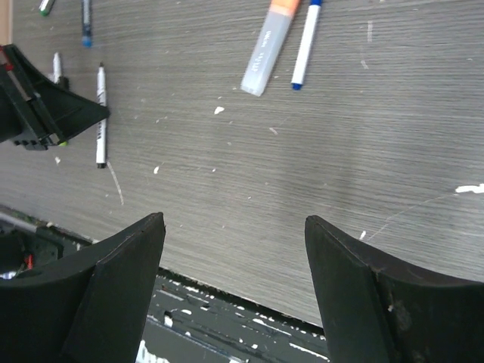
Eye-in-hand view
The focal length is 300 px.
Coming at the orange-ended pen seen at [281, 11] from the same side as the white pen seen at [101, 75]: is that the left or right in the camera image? Left.
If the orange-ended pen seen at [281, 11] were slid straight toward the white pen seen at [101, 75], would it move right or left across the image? Left.
